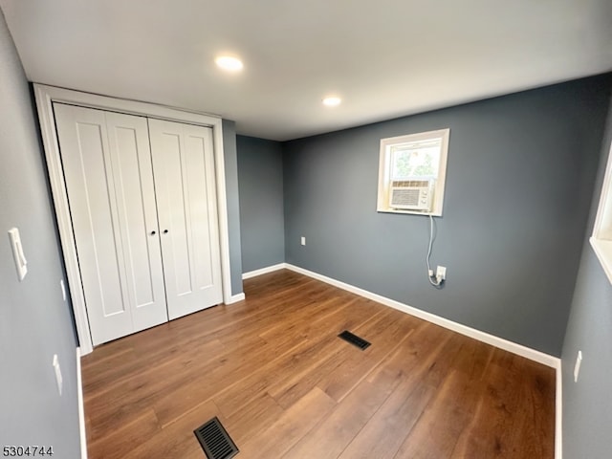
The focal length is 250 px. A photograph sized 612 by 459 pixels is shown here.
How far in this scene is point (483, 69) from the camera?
5.11 feet

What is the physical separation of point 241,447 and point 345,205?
263 centimetres

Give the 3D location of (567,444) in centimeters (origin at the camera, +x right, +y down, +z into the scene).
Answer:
(126, 104, 120)

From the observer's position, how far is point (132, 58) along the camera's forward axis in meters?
1.43

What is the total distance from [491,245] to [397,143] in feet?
4.44

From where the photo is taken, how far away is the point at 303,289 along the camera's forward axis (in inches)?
137

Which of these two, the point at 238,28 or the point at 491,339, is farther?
the point at 491,339

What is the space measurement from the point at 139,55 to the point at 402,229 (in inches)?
103

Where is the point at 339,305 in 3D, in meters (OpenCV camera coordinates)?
(0.41, 0.92, 2.99)

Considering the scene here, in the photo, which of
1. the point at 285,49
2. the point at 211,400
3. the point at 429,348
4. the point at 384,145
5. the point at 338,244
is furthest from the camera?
the point at 338,244

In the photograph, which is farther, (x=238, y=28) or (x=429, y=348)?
(x=429, y=348)

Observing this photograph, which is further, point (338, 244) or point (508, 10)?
point (338, 244)

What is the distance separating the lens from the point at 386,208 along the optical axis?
2.90 metres

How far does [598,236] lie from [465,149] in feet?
3.76

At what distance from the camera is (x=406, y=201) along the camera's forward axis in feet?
8.68

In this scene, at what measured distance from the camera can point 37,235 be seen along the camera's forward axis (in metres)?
1.16

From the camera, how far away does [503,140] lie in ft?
6.66

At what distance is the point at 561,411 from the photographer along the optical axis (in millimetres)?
1471

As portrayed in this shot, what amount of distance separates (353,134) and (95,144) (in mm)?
2613

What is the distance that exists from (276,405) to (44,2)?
231cm

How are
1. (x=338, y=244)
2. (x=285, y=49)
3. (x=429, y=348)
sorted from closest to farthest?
(x=285, y=49)
(x=429, y=348)
(x=338, y=244)

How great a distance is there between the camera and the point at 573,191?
5.82 ft

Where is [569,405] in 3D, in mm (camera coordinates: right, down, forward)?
(1398, 936, 1316)
